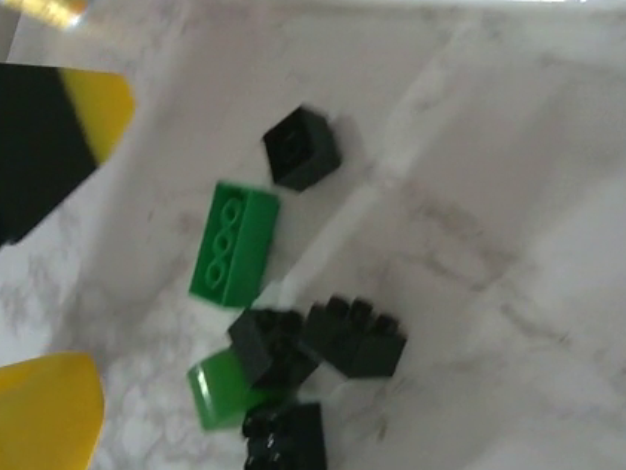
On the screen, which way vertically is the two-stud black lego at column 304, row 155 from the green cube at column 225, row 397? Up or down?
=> up
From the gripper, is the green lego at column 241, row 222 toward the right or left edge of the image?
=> left
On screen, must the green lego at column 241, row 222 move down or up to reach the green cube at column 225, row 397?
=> down
